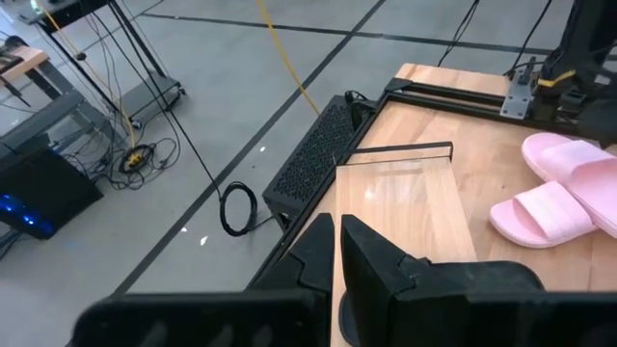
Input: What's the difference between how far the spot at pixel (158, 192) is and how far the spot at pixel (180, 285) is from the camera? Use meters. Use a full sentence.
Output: Seen from the camera, the spot at pixel (158, 192) lies further off than the spot at pixel (180, 285) by about 0.49 meters.
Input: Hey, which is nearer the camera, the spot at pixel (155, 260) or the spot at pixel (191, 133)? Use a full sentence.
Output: Comparing how far the spot at pixel (155, 260) and the spot at pixel (191, 133) are from the camera, the nearer is the spot at pixel (155, 260).
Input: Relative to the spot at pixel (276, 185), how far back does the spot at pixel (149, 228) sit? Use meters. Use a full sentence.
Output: Relative to the camera, the spot at pixel (149, 228) is deeper than the spot at pixel (276, 185) by 0.75 meters.
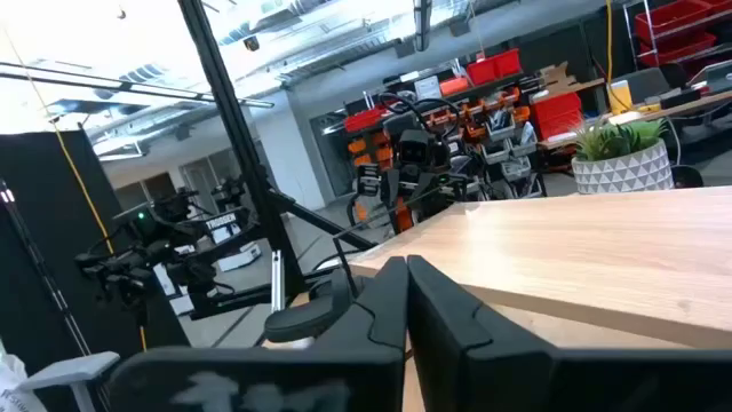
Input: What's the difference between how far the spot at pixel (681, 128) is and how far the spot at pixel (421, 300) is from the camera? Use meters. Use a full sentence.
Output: Seen from the camera, the spot at pixel (681, 128) lies further off than the spot at pixel (421, 300) by about 2.54 meters.
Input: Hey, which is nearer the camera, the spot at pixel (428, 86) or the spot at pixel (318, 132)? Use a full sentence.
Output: Comparing how far the spot at pixel (428, 86) and the spot at pixel (318, 132) are from the camera, the nearer is the spot at pixel (428, 86).
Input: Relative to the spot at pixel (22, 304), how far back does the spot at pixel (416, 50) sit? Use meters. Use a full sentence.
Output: Relative to the camera, the spot at pixel (416, 50) is deeper than the spot at pixel (22, 304) by 2.88 meters.
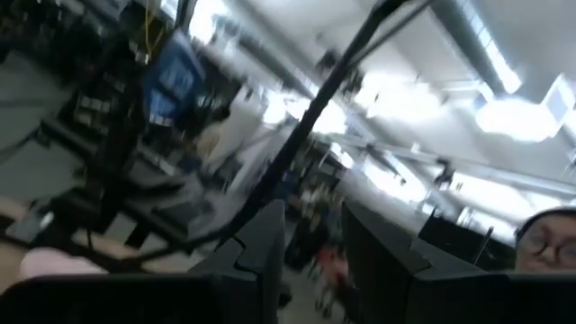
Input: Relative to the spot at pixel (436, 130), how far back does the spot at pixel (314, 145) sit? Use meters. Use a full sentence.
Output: Relative to the camera, the spot at pixel (314, 145) is deeper than the spot at pixel (436, 130) by 1.30 meters.
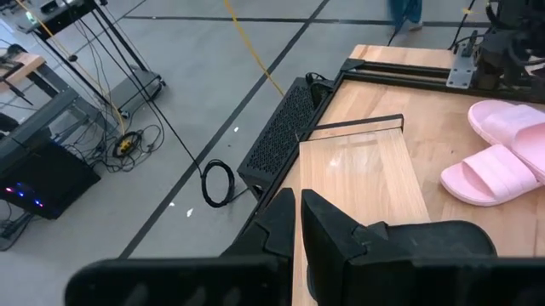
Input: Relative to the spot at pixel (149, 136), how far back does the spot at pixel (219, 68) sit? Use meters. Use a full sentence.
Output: Relative to the camera, the spot at pixel (219, 68) is deeper than the spot at pixel (149, 136) by 0.37 meters.
